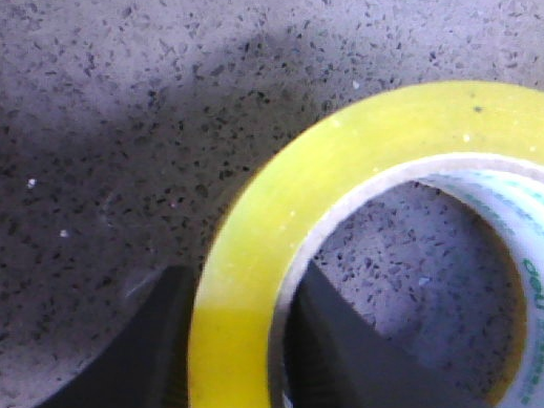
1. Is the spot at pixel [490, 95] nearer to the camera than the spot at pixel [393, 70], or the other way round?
Pretty sure it's the spot at pixel [490, 95].
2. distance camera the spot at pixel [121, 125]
It's 141 mm away.
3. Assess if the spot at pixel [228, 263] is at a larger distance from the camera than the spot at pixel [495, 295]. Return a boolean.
false
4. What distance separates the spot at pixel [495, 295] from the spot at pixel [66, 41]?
The distance is about 140 mm.
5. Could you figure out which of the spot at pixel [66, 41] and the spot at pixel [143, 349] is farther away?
The spot at pixel [66, 41] is the farther one.
